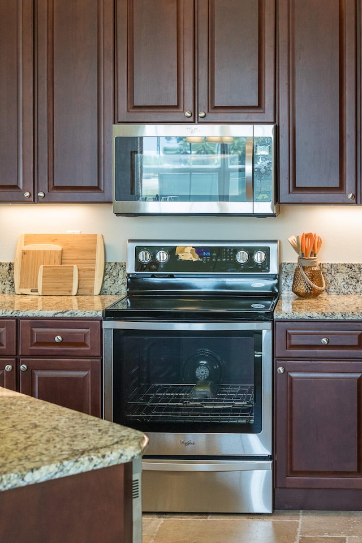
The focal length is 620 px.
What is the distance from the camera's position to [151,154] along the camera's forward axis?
2.87 m

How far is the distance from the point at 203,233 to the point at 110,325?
872 mm

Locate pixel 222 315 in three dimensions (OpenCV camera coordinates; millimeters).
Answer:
(172, 187, 2596)

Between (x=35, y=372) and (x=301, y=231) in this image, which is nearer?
(x=35, y=372)

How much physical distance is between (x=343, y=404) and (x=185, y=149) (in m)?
1.33

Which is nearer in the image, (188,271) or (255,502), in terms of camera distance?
(255,502)

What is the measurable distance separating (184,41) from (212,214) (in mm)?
825

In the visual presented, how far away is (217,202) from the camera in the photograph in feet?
9.36

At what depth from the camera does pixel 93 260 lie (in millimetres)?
3236

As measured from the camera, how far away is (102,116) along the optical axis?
9.63 ft

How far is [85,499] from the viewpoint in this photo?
3.33ft

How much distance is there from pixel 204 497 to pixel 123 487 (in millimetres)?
1743

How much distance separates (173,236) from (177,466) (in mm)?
1208

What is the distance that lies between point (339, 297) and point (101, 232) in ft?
4.22

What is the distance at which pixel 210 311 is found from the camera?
2.60 m

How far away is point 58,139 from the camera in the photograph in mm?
2961

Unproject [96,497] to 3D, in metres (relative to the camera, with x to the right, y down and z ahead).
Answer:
(-0.14, 0.37, 1.02)

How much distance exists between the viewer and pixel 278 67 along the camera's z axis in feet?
9.39

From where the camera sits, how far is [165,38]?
2.90 metres

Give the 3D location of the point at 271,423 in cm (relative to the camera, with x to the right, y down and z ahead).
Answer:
(38, 64, 262)

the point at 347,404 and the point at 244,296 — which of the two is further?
the point at 244,296
